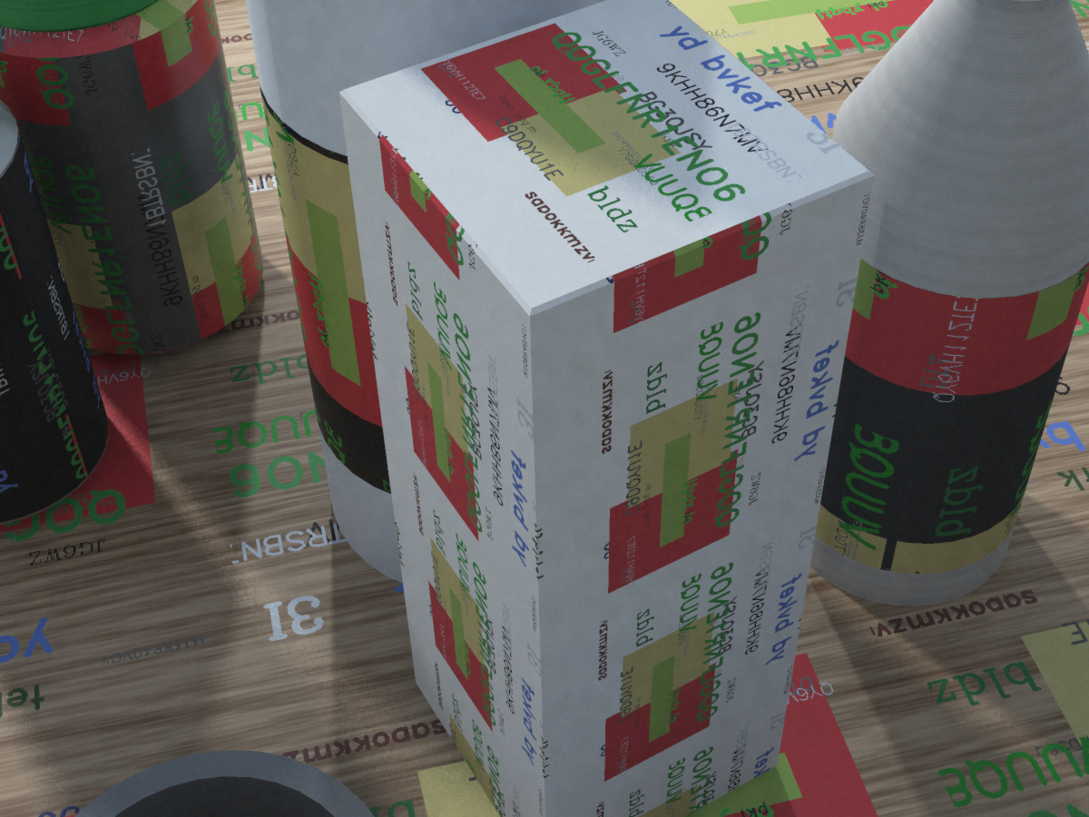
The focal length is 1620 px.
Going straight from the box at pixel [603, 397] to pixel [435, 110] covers six centimetres.
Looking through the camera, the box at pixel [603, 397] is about twenty-nine centimetres away.
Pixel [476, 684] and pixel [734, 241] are fifteen centimetres apart.
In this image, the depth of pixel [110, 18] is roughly forty-five centimetres.
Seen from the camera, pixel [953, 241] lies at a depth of thirty-seven centimetres.
